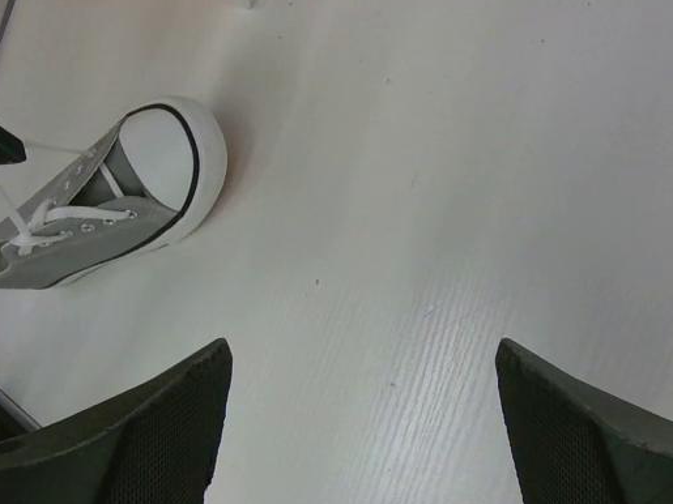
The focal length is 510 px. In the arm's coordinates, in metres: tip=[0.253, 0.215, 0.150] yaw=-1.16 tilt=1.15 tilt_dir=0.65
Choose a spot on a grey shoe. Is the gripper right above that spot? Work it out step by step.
Grey shoe: pixel (141, 188)
Spot straight below the gripper: (485, 371)
Error right in the image: about -0.202 m
Error up in the image: about 0.121 m
Image right, in the arm's axes = (cos(yaw), sin(yaw)) = (cos(-1.16), sin(-1.16)) = (0.399, -0.917)
Image up, in the arm's axes = (-sin(yaw), cos(yaw)) = (0.917, 0.399)
Move = error right * image right + error up * image up = -0.202 * (0.399, -0.917) + 0.121 * (0.917, 0.399) = (0.030, 0.234) m
Target = tip + move = (0.253, 0.215) + (0.030, 0.234) = (0.283, 0.449) m
Distance to move = sqrt(0.030^2 + 0.234^2) = 0.236 m
Lined up (within 0.02 m)? 0.236 >= 0.02, so no
